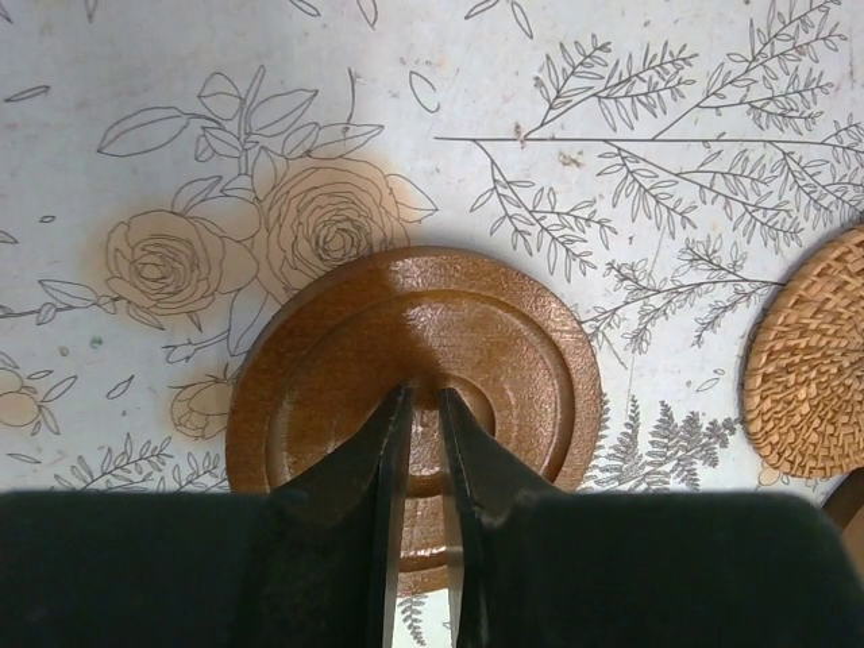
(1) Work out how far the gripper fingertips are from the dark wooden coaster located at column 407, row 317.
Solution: Approx. 1.0 in
